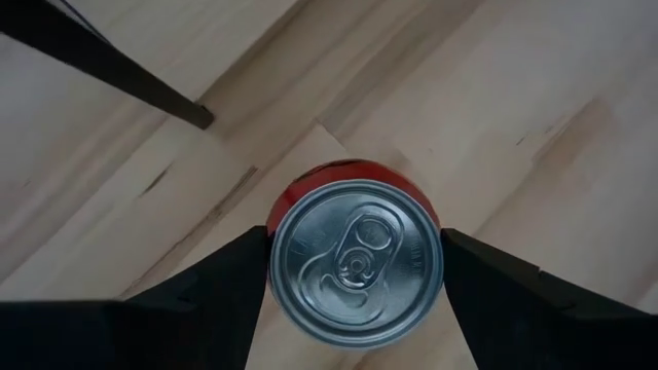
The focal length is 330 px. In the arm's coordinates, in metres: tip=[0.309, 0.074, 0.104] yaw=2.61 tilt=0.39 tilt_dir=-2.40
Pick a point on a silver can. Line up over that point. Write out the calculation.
Silver can: at (357, 261)
Spot straight below the gripper: (361, 246)
Gap right in the image ≈ -0.002 m
Gap up in the image ≈ -0.004 m
Image right, in the arm's axes = (cos(yaw), sin(yaw)) = (cos(2.61), sin(2.61)) = (-0.862, 0.507)
Image up, in the arm's axes = (-sin(yaw), cos(yaw)) = (-0.507, -0.862)
Move = gap right × image right + gap up × image up = -0.002 × (-0.862, 0.507) + (-0.004) × (-0.507, -0.862) = (0.004, 0.002) m
New position = tip + move = (0.309, 0.074) + (0.004, 0.002) = (0.313, 0.076) m
Length of the move = √(0.004² + 0.002²) = 0.004 m
Lined up before moving (within 0.02 m)? 0.004 < 0.02, so yes
